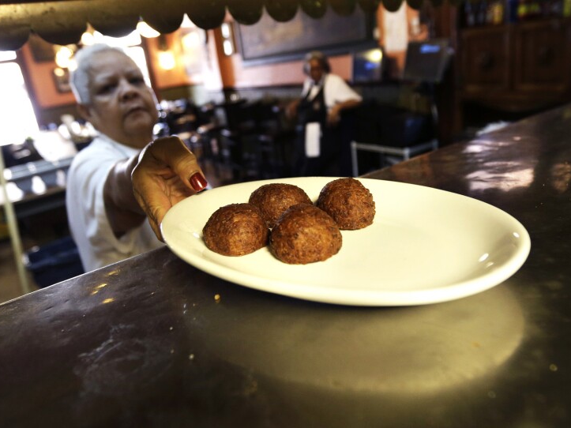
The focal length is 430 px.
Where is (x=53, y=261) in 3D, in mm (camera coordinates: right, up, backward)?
(-1353, -278, -2521)

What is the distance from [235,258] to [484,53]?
425cm

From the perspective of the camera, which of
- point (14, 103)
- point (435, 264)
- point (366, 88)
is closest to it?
point (435, 264)

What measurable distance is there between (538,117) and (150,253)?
1757mm

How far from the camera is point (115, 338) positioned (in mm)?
586

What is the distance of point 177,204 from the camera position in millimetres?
843

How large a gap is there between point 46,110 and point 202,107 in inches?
181

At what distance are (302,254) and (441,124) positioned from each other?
4.58 meters

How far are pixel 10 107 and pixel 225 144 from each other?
566 centimetres

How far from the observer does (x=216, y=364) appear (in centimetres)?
52

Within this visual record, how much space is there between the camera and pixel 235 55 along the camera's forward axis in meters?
9.06

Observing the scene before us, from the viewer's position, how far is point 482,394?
1.45 feet

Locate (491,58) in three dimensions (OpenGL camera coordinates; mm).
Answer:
(1945, 1464, -4054)

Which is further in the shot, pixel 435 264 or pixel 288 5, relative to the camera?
pixel 288 5

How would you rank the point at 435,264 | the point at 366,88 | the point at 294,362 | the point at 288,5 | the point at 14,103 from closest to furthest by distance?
the point at 294,362, the point at 435,264, the point at 288,5, the point at 14,103, the point at 366,88

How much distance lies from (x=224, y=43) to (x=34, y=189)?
238 inches

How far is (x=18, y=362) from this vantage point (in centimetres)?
56

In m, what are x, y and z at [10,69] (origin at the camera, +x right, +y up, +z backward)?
(-6.42, 3.37, -10.12)

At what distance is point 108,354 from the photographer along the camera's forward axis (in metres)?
0.56

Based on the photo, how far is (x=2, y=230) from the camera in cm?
552

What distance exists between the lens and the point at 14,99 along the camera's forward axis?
2718mm

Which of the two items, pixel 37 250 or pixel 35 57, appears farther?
pixel 35 57

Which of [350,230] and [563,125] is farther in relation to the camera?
[563,125]
